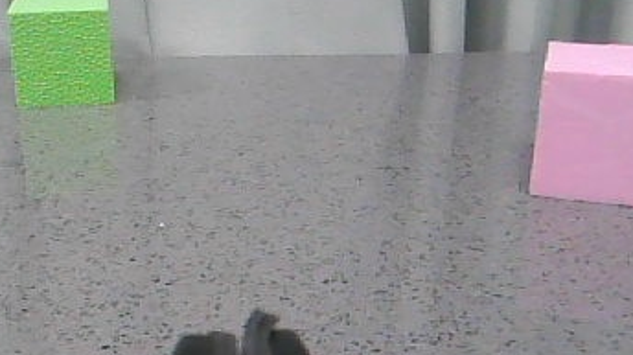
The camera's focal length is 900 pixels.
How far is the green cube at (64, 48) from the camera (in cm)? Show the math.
Actual size ≈ 6.1 cm
Edges: (11, 53), (111, 45)
Size in pixels = sqrt((111 - 11)^2 + (53 - 45)^2) = 100 px
Distance = focal length * actual size / size in pixels = 900 * 6.1 / 100 = 54.9 cm
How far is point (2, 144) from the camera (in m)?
0.503
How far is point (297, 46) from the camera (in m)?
0.691
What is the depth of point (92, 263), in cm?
36.2
